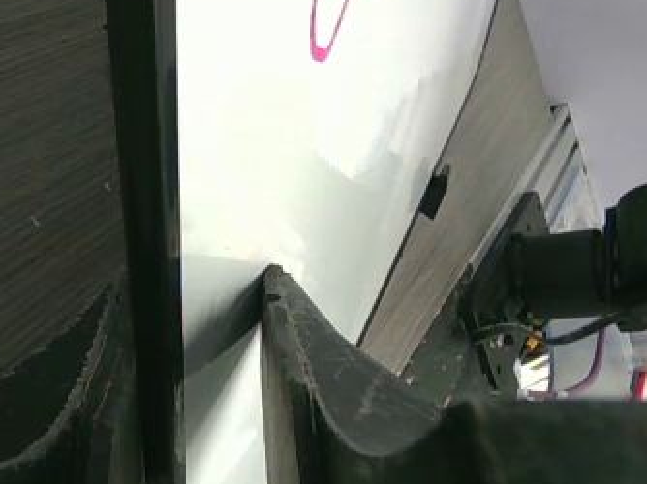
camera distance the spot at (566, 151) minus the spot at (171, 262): 702 millimeters
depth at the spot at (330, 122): 170 millimeters
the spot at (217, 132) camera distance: 108 millimeters
